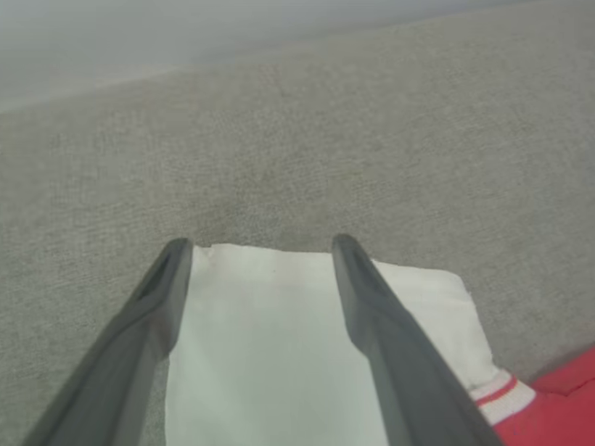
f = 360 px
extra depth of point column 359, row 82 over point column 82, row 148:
3.2 centimetres
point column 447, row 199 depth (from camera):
19.5 centimetres
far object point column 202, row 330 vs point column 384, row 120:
Point column 384, row 120
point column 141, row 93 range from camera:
19.9 centimetres
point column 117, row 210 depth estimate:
17.4 centimetres
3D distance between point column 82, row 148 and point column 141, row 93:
4.6 centimetres
